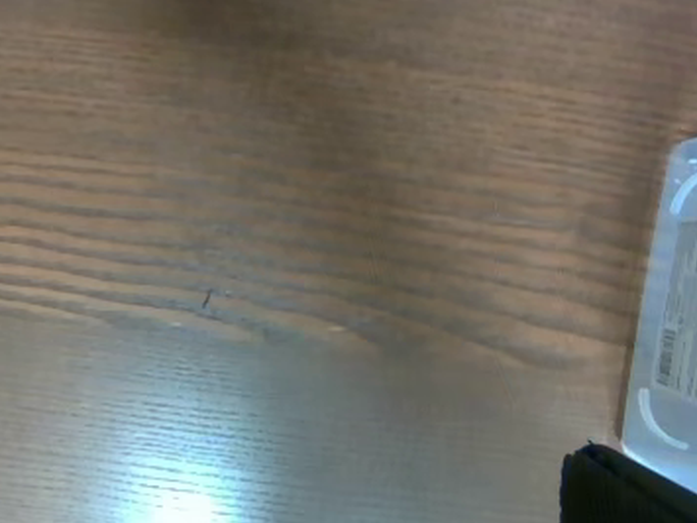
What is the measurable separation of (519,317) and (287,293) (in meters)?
0.119

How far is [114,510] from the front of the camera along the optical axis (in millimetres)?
306

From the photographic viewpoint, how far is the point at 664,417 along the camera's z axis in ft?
1.081

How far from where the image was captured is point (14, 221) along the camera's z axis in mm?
290

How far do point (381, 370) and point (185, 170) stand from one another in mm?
140

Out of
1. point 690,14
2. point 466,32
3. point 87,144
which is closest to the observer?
point 87,144

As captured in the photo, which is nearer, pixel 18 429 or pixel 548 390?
pixel 18 429

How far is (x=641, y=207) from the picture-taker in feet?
1.154

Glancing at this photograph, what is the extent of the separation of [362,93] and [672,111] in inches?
6.29

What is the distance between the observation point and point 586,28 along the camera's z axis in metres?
0.341

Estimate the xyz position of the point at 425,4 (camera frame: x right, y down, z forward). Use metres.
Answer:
(0.037, -0.127, 0.324)

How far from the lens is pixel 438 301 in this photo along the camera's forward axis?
0.333 m

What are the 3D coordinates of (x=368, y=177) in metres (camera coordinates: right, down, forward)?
(0.008, -0.042, 0.323)

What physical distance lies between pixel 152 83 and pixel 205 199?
62mm

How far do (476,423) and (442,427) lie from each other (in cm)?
1.7

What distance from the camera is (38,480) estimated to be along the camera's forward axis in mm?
298

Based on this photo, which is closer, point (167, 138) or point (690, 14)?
point (167, 138)

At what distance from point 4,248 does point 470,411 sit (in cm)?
24.8

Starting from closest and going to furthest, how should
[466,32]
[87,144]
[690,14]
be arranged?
[87,144]
[466,32]
[690,14]

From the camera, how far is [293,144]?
315mm

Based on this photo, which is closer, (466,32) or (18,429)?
(18,429)

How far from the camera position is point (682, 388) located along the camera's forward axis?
1.025 feet

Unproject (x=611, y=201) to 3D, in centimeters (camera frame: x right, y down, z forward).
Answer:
(13.1, -3.1, 34.8)
